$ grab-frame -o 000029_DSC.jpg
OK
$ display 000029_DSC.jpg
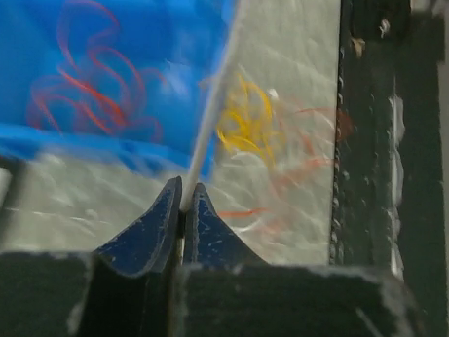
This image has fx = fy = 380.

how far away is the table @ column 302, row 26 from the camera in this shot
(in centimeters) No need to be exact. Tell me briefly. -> Roughly 46 cm from the viewpoint.
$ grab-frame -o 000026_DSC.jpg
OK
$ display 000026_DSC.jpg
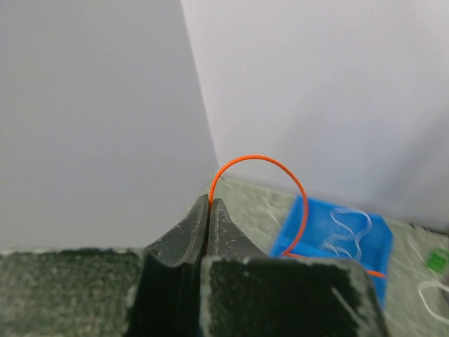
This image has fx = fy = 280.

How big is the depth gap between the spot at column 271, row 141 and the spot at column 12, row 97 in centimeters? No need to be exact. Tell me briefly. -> Around 40 cm, I think.
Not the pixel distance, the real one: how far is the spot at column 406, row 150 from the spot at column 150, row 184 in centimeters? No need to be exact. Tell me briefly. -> 64 cm or so.
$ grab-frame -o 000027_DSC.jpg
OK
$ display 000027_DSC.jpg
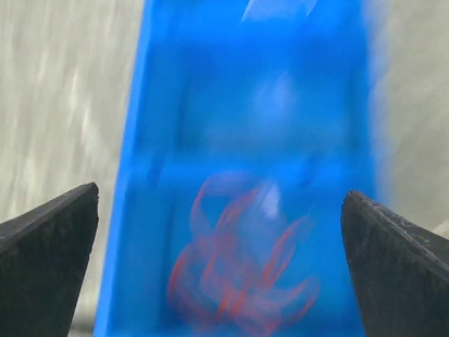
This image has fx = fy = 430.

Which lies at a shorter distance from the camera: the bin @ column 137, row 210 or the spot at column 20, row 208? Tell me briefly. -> Closer: the bin @ column 137, row 210
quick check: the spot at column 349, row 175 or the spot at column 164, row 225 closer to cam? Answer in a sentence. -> The spot at column 349, row 175 is nearer.
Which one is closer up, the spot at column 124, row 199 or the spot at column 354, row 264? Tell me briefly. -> The spot at column 354, row 264, I think.
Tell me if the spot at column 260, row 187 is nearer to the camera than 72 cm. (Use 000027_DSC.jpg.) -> yes
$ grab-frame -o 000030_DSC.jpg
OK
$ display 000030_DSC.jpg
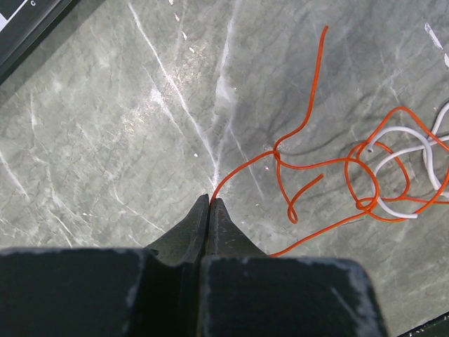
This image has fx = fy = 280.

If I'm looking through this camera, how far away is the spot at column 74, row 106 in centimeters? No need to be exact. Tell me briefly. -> Roughly 18 cm.
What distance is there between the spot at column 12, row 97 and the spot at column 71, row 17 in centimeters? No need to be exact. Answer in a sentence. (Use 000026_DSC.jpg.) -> It's about 17 cm.
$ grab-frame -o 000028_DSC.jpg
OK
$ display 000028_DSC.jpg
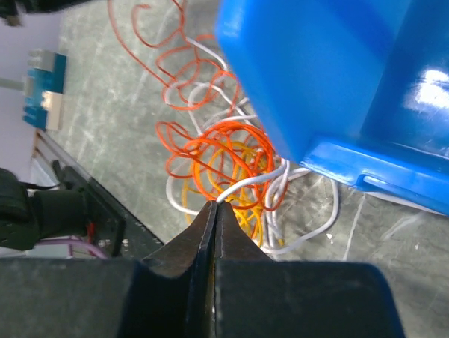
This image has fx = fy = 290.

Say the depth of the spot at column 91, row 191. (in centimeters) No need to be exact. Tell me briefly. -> Looks like 40 cm.
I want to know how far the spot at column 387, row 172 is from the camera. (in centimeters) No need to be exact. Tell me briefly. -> Close to 11 cm.
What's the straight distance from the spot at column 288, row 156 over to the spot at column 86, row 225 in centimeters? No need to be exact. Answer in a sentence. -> My estimate is 35 cm.
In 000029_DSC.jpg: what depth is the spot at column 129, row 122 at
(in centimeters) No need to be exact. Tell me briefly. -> Somewhere near 43 cm.
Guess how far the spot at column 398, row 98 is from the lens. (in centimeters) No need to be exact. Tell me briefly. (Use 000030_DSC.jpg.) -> 17 cm, roughly.
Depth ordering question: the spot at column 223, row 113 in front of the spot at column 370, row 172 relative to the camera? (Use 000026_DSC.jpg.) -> no
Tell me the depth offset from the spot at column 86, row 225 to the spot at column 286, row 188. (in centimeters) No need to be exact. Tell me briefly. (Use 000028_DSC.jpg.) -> Estimated -20 cm.
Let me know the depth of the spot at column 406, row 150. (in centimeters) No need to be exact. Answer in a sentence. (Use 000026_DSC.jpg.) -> I'd estimate 65 cm.
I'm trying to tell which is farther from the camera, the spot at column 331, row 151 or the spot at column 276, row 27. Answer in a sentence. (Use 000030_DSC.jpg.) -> The spot at column 331, row 151 is further away.
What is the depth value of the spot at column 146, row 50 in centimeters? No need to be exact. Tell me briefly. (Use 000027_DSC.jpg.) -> Roughly 40 cm from the viewpoint.
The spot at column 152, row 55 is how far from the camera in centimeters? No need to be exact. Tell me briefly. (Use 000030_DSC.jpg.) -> 17 cm, roughly.
